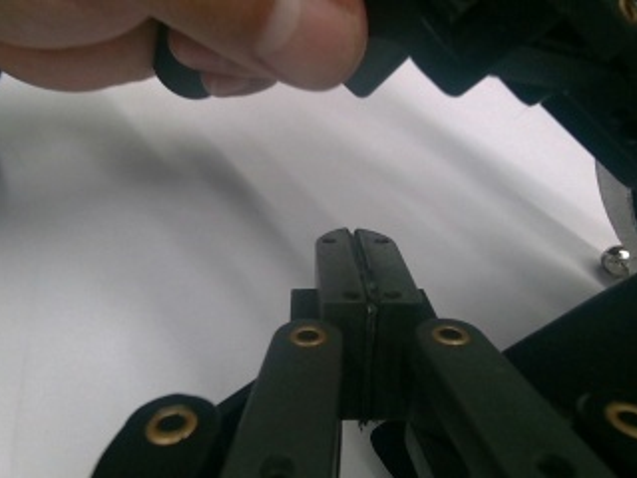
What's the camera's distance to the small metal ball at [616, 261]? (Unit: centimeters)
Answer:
Looks like 15.9cm.
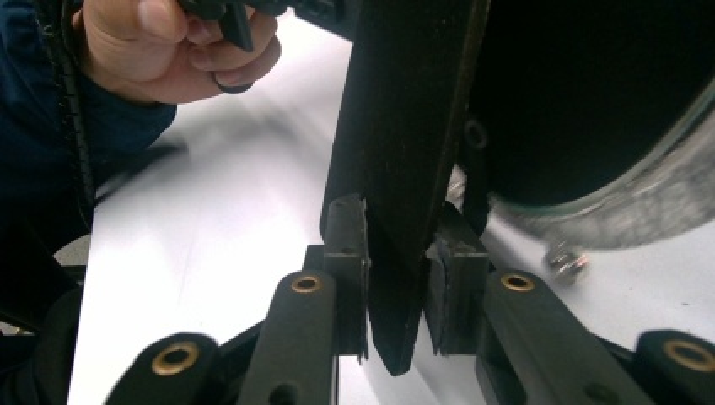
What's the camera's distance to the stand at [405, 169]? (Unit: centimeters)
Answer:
Looks like 8.3cm.
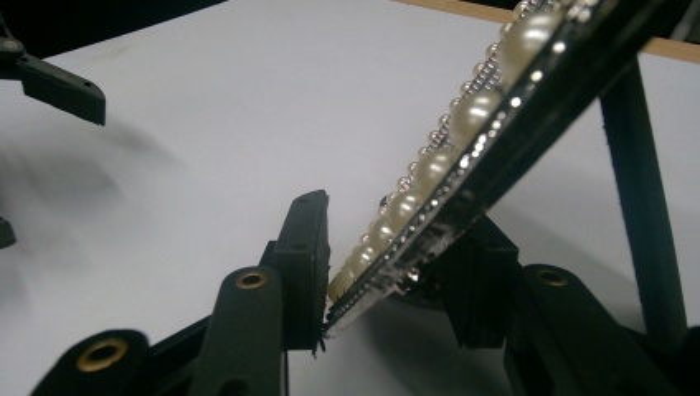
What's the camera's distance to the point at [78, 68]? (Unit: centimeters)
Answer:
Looks like 32.9cm.
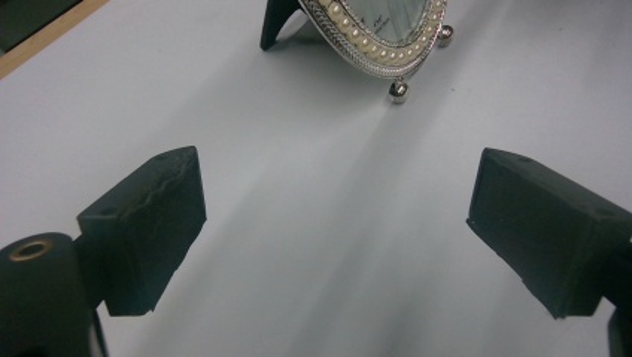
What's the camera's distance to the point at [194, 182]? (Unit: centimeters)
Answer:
Looks like 9.1cm.
